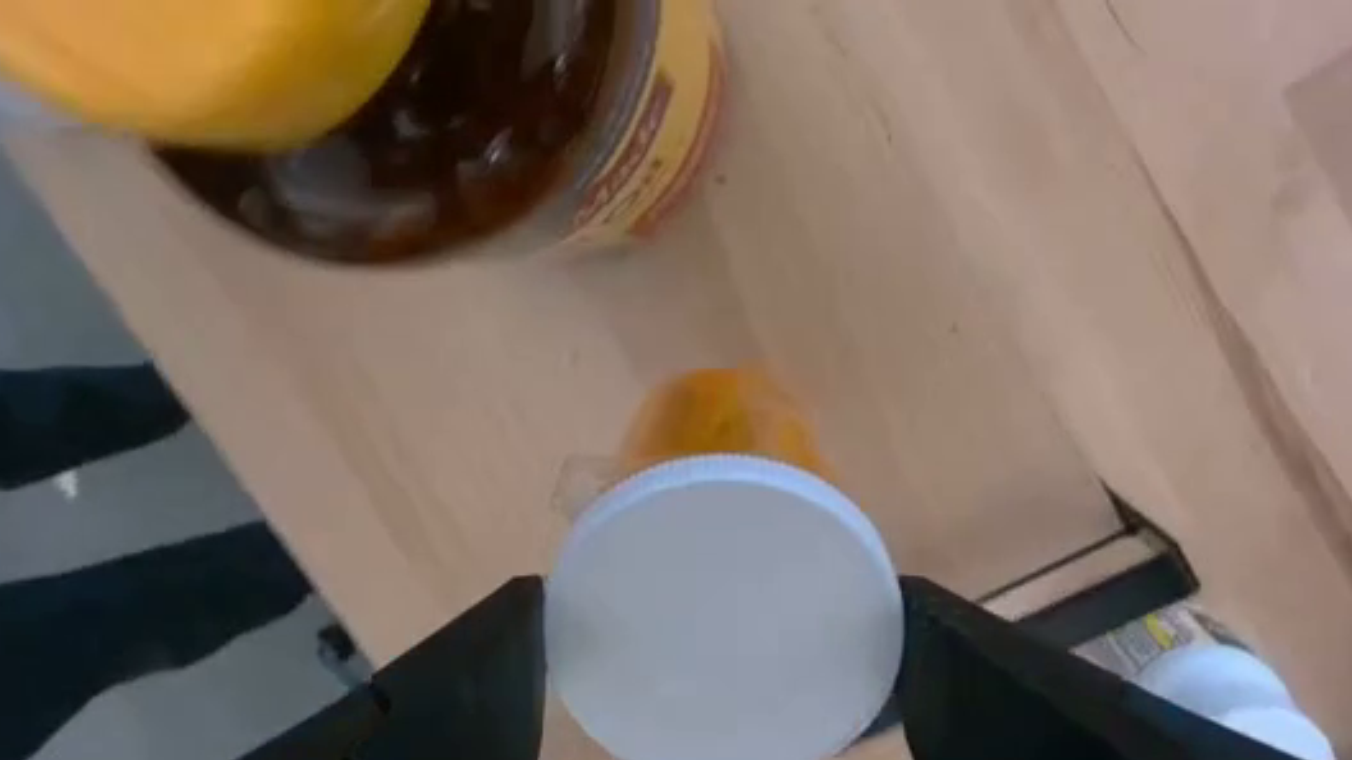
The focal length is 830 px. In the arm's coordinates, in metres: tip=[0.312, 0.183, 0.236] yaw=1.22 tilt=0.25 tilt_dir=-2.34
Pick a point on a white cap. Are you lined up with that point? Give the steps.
White cap: pixel (728, 615)
Spot straight below the gripper: (730, 607)
Offset right in the picture ≈ 0.001 m
Offset up in the picture ≈ 0.003 m
Picture right, in the arm's axes = (cos(yaw), sin(yaw)) = (cos(1.22), sin(1.22)) = (0.344, 0.939)
Picture up, in the arm's axes = (-sin(yaw), cos(yaw)) = (-0.939, 0.344)
Move = offset right × picture right + offset up × picture up = 0.001 × (0.344, 0.939) + 0.003 × (-0.939, 0.344) = (-0.002, 0.002) m
Target = tip + move = (0.312, 0.183) + (-0.002, 0.002) = (0.310, 0.185) m
Length of the move = √((-0.002)² + 0.002²) = 0.003 m
Lined up (within 0.02 m)? 0.003 < 0.02, so yes
